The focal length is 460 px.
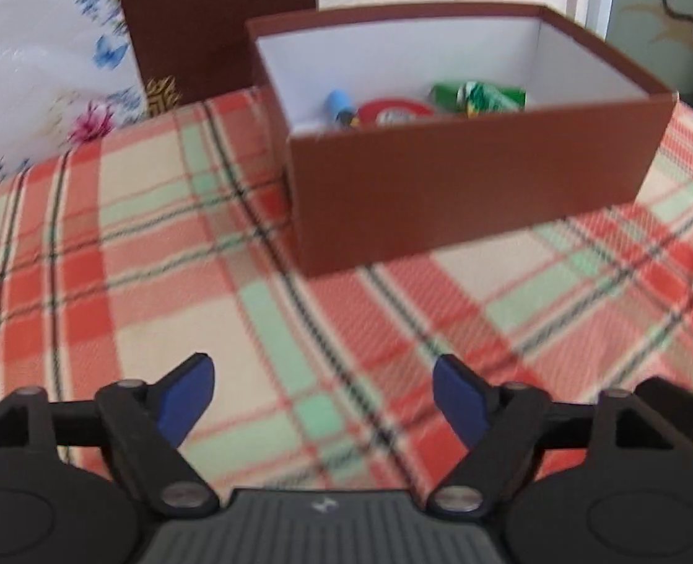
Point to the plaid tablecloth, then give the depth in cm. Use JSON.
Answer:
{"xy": [149, 290], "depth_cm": 27.4}

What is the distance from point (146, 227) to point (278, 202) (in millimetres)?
100

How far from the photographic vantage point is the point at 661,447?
72mm

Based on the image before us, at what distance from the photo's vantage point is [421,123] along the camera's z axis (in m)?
0.21

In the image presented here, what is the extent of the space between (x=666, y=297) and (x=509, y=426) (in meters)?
0.26

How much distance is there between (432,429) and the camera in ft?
0.70

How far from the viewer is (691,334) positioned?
0.759 ft

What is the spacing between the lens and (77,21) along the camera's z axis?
0.33m

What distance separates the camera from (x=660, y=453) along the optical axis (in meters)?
0.06

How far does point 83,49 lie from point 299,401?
15.29 inches

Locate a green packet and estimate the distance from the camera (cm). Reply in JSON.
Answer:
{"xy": [483, 96], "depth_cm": 31.2}

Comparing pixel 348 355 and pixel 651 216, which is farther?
pixel 651 216

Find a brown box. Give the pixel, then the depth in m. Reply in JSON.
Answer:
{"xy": [472, 176], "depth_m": 0.247}

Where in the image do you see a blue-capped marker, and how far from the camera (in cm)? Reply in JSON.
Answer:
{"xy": [337, 104], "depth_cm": 36.8}

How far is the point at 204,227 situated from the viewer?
31.2 centimetres

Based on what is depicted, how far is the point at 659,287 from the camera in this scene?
10.43 inches

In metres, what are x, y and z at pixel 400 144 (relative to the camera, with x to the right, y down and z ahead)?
(0.027, -0.066, 0.215)

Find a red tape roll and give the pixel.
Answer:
(394, 109)

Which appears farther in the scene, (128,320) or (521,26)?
(521,26)

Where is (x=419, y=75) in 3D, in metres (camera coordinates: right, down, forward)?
(0.068, -0.185, 0.385)

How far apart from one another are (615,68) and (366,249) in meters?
0.26

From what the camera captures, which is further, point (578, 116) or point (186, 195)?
point (186, 195)
